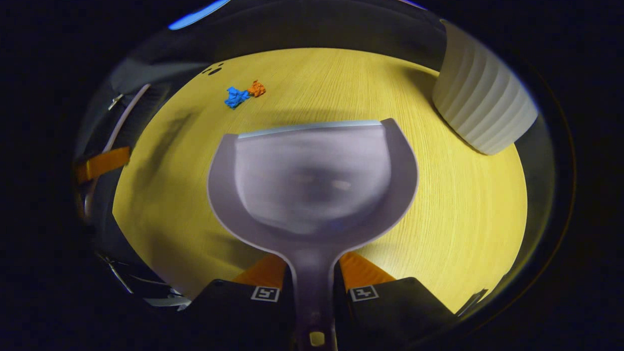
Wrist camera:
Along the viewing direction, how far away is pixel 381,285?
(A) 4 centimeters
(B) 6 centimeters

(B)

Estimate the distance from the camera to pixel 238,264.
(A) 13 centimeters
(B) 40 centimeters
(C) 23 centimeters
(D) 70 centimeters

(A)

Estimate the distance from the camera to pixel 292,209.
(A) 24 centimeters
(B) 15 centimeters
(C) 9 centimeters
(D) 6 centimeters

(B)

What's the distance between pixel 324,178 and pixel 381,285?
(A) 8 centimeters
(B) 5 centimeters
(C) 12 centimeters
(D) 3 centimeters

(C)

Please compute the straight-line distance between pixel 292,209 and pixel 233,184.
(A) 7 centimeters
(B) 14 centimeters

(A)

From the camera's point of view, is pixel 387,176 more than 20 centimeters away?
(A) No
(B) Yes

(A)

Checking: how far is pixel 324,178 from my camera right now?
(A) 25 centimeters
(B) 10 centimeters
(C) 16 centimeters

(C)

